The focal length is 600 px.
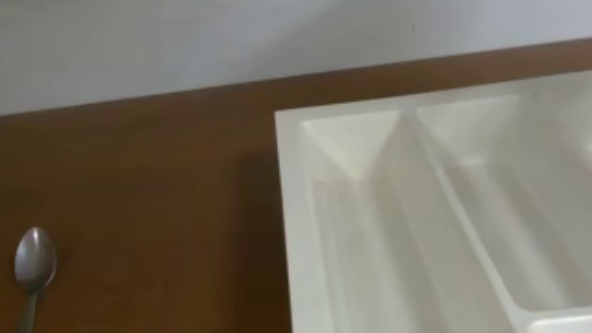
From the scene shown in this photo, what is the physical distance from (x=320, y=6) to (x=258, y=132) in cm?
15.4

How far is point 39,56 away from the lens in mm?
600

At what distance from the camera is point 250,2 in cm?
59.0

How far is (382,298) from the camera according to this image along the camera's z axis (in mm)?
347

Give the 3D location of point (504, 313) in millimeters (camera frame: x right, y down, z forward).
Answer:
(90, 64, 270)

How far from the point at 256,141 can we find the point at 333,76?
0.144 meters

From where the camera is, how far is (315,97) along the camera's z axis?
582 mm

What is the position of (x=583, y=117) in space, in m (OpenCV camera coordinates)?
(0.203, -0.035, 0.440)

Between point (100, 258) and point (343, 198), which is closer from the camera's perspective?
point (100, 258)

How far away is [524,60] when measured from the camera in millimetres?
603

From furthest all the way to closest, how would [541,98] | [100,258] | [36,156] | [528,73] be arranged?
[528,73] → [36,156] → [541,98] → [100,258]

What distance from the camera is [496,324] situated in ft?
0.911

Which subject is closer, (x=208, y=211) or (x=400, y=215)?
(x=400, y=215)

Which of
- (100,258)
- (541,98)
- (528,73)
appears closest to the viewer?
(100,258)

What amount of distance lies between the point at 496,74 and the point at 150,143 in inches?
13.03

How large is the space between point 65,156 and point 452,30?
39.9 centimetres

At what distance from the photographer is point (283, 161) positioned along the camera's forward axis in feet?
1.301

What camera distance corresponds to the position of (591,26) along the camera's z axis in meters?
0.627

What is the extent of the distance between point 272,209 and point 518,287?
0.554 ft

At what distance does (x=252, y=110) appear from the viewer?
57.3 centimetres

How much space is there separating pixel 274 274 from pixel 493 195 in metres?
0.164

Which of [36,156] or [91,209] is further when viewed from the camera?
[36,156]

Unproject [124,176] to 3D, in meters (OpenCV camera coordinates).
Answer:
(-0.143, 0.008, 0.492)
